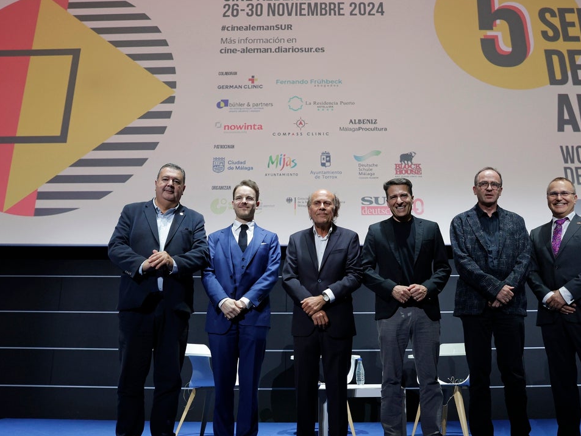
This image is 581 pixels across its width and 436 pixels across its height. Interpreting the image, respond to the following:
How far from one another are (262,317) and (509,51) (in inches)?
135

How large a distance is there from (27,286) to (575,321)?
4.82m

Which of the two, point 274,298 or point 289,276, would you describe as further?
point 274,298

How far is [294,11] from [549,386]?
4246 mm

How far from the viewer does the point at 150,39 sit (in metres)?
4.85

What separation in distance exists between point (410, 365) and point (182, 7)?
4.01 meters

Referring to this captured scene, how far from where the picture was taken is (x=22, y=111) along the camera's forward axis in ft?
15.5

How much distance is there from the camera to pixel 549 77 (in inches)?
178

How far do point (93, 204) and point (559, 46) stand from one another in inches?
174

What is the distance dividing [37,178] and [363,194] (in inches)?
112

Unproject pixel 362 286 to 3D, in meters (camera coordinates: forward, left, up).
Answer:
(4.98, -0.71, -0.67)

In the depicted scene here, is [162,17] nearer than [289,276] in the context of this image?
No

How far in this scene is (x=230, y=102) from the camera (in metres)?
4.63

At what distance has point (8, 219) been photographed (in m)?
4.54

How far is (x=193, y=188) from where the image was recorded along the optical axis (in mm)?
4481

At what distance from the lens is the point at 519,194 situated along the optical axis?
169 inches

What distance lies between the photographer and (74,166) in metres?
4.59

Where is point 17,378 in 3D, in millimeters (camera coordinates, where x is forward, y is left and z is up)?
(4992, 2604, -1532)

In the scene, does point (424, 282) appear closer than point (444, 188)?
Yes

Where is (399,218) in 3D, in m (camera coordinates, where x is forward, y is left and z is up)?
(3.02, -0.65, 0.00)

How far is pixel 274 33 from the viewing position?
4.79m
